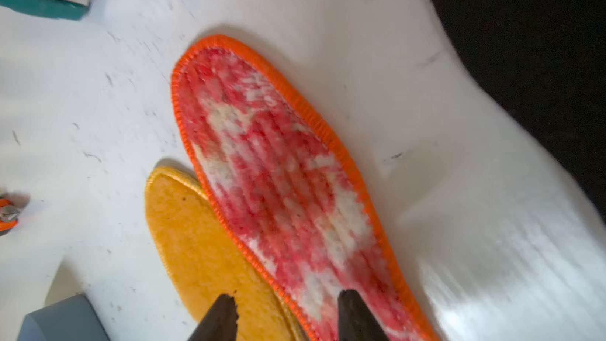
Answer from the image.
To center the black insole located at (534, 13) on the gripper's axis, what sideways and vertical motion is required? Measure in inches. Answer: Right by 2.6 in; up by 3.7 in.
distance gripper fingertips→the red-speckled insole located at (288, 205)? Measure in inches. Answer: 1.5 in.
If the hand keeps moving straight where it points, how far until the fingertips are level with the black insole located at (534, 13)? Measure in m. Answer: 0.014 m.
